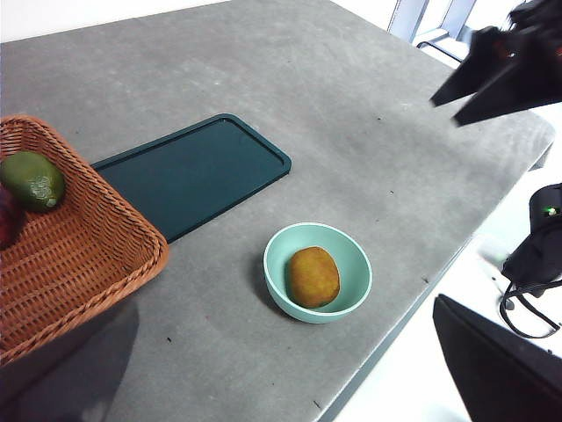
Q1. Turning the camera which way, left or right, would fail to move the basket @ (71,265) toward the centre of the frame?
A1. right

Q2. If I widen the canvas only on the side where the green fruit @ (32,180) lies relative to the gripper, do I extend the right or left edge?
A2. left

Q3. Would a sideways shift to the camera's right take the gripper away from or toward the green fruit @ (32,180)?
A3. away from

